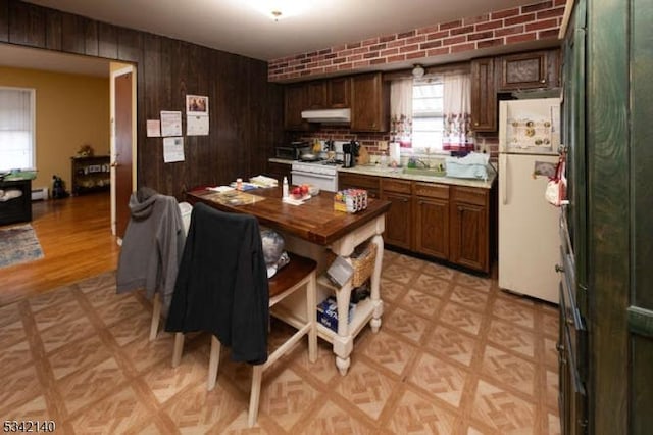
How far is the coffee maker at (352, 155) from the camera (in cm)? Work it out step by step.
Edges: (351, 139), (351, 167)
Actual span ≈ 34.1 cm
Span in the image = 167 - 139 = 28 px
Focal length ≈ 340 px
Depth = focal length * actual span / span in the image = 340 * 34.1 / 28 = 414.1 cm
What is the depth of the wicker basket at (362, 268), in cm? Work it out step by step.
Edges: (365, 243), (359, 287)
Actual span ≈ 27.3 cm
Span in the image = sqrt((365 - 359)^2 + (287 - 243)^2) = 44 px
Depth = focal length * actual span / span in the image = 340 * 27.3 / 44 = 211.0 cm
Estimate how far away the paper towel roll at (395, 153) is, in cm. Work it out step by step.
Edges: (394, 142), (394, 165)
Actual span ≈ 29.2 cm
Span in the image = 165 - 142 = 23 px
Depth = focal length * actual span / span in the image = 340 * 29.2 / 23 = 431.7 cm
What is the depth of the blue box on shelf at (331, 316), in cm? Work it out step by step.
Edges: (317, 306), (352, 316)
Actual span ≈ 22.4 cm
Span in the image = sqrt((352 - 317)^2 + (316 - 306)^2) = 36 px
Depth = focal length * actual span / span in the image = 340 * 22.4 / 36 = 211.6 cm
